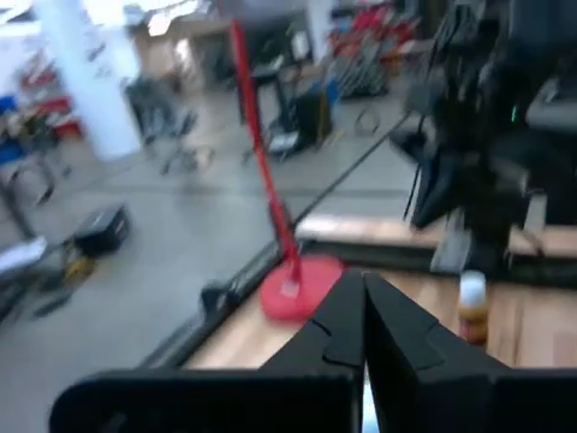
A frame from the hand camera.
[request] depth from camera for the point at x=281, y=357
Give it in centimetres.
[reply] Roughly 6.2 cm.
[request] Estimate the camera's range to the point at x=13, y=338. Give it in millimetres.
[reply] Roughly 2339 mm.
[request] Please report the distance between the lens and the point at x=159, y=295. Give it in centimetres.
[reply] Roughly 239.3 cm.
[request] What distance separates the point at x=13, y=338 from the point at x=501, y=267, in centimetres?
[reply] Roughly 266.1 cm.
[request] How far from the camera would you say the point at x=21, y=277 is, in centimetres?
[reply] Roughly 288.5 cm.
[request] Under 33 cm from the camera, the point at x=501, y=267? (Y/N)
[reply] N.
